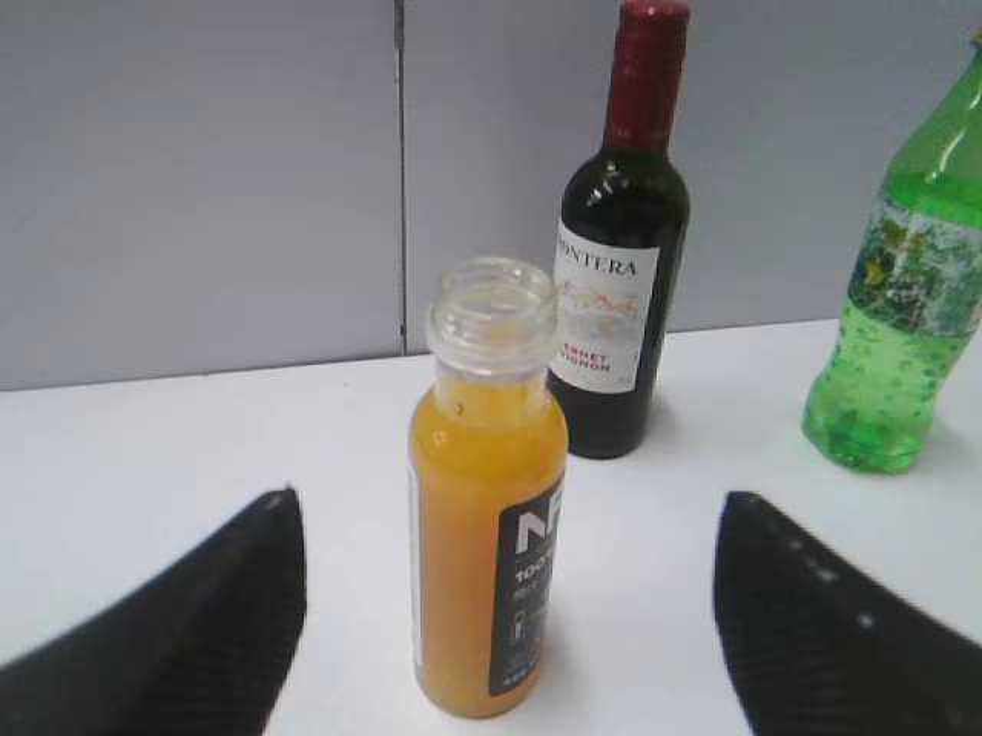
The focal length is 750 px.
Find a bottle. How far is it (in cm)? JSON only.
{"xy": [484, 522], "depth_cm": 21.4}
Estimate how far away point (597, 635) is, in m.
0.307
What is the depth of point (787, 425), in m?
0.430
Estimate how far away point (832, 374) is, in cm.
39.7
